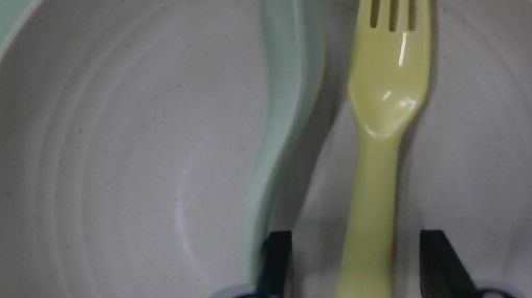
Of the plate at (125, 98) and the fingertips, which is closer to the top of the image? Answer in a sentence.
The plate at (125, 98) is closer to the top edge than the fingertips.
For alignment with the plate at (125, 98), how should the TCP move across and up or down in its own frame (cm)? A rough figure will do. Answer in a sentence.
The alignment correction needed for the plate at (125, 98) in the gripper's frame is 8 cm left and 5 cm up.
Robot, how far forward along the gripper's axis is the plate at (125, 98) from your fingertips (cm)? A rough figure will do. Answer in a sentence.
The forward distance from the fingertips along the gripper's pointing direction to the plate at (125, 98) is 1 cm.
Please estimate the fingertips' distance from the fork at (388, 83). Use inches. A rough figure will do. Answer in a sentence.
The fork at (388, 83) lies roughly 2 in from the fingertips.
